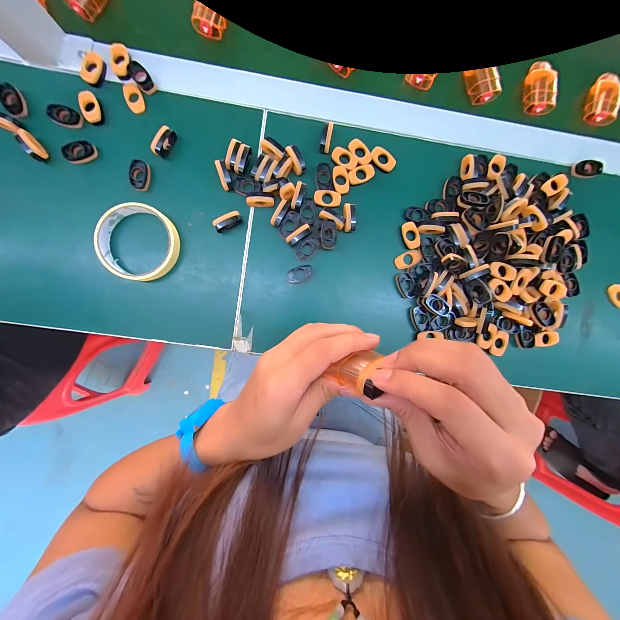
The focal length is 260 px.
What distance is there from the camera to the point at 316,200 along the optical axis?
316mm

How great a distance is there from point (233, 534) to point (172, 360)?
3.339 ft

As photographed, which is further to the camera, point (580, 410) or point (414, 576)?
point (580, 410)

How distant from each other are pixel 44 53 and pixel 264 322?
0.393 meters

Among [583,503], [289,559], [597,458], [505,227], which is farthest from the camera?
[583,503]

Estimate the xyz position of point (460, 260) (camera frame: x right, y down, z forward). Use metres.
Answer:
(0.181, -0.060, 0.314)

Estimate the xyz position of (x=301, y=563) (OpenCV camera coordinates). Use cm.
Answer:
(-0.5, 15.3, 15.8)

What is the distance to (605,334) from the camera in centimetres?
49.2

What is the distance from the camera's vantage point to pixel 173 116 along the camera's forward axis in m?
0.314

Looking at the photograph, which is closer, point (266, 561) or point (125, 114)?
point (266, 561)

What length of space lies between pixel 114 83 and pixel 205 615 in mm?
487

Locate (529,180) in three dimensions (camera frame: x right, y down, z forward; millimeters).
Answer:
(283, -167, 337)

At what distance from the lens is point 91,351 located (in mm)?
663

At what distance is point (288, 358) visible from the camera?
0.586ft

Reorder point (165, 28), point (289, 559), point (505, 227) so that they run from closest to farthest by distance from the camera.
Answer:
point (289, 559), point (505, 227), point (165, 28)

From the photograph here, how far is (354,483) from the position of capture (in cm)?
20.0

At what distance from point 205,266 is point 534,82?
0.479 meters

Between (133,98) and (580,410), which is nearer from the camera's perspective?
(133,98)

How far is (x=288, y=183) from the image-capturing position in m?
0.293

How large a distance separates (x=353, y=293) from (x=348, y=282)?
0.049 ft

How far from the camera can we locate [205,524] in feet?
0.539

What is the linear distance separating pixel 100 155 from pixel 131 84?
3.54 inches

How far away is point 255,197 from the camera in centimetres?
30.9
